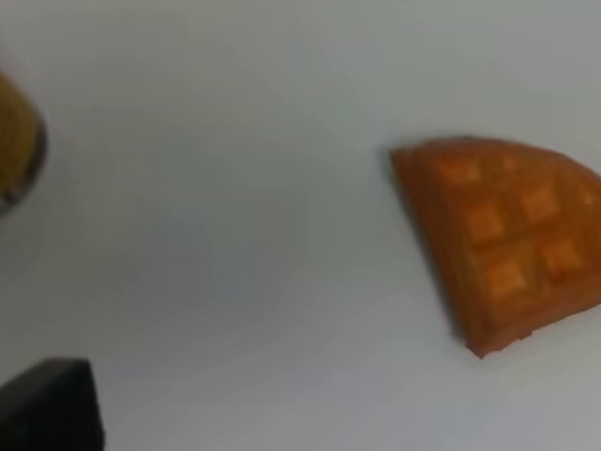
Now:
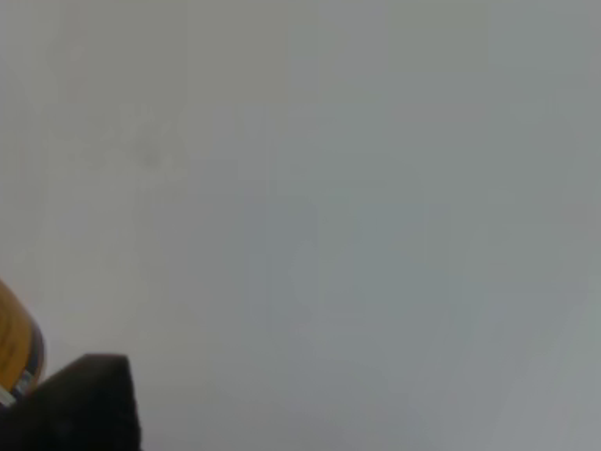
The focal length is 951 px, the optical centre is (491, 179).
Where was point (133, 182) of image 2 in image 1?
[171, 9]
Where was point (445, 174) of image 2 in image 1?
[503, 86]
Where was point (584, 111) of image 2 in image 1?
out of view
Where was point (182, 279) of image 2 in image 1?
[204, 136]
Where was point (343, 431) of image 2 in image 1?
[339, 345]
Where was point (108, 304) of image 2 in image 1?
[123, 145]
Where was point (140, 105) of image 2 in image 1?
out of view
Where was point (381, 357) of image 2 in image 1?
[393, 276]
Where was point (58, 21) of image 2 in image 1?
out of view
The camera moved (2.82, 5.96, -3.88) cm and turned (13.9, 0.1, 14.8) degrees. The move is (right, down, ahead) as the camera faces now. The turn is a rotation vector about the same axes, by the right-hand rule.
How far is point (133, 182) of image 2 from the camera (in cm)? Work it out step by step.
In image 1: (171, 9)
Lens distortion: small
With the camera's turn undone = (171, 9) rotated by (-13.9, -0.1, -14.8) degrees = (167, 326)
Disparity in y = 326 - 182 = 144 px
Pixels from centre = 326 - 179 = 147 px
Depth = (focal length · move down - pixels from centre · move ahead) / disparity = (951 · 5.96 - 147 · (-3.88)) / 144 = (5667.96 - (-570.36)) / 144 = 6238.32 / 144 = 43.3 cm
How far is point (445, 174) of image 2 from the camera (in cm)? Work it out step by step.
In image 1: (503, 86)
Lens distortion: small
With the camera's turn undone = (503, 86) rotated by (-13.9, -0.1, -14.8) degrees = (507, 316)
Disparity in y = 316 - 174 = 142 px
Pixels from centre = 316 - 179 = 137 px
Depth = (focal length · move down - pixels from centre · move ahead) / disparity = (951 · 5.96 - 137 · (-3.88)) / 142 = (5667.96 - (-531.56)) / 142 = 6199.52 / 142 = 43.7 cm
